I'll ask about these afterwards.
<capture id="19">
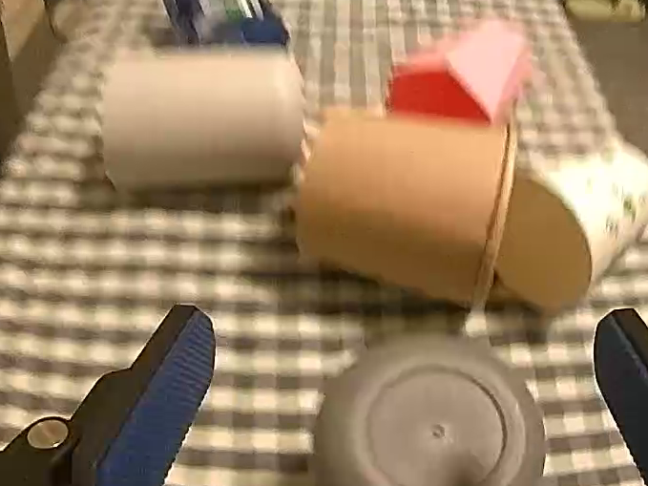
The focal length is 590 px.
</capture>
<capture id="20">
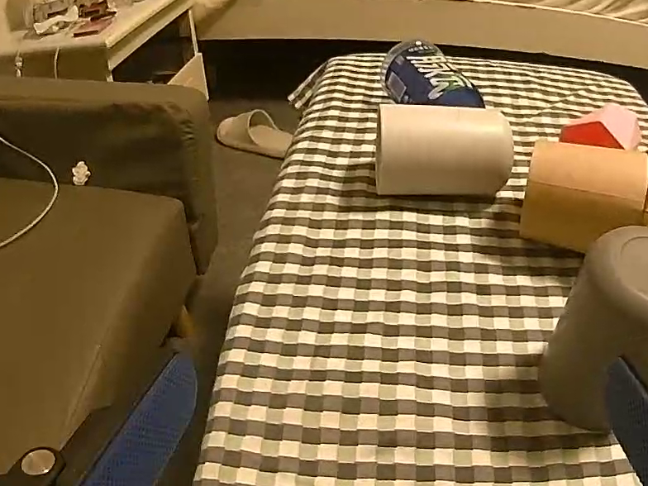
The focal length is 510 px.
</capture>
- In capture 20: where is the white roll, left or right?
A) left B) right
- B
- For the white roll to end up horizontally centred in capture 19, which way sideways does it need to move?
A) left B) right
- B
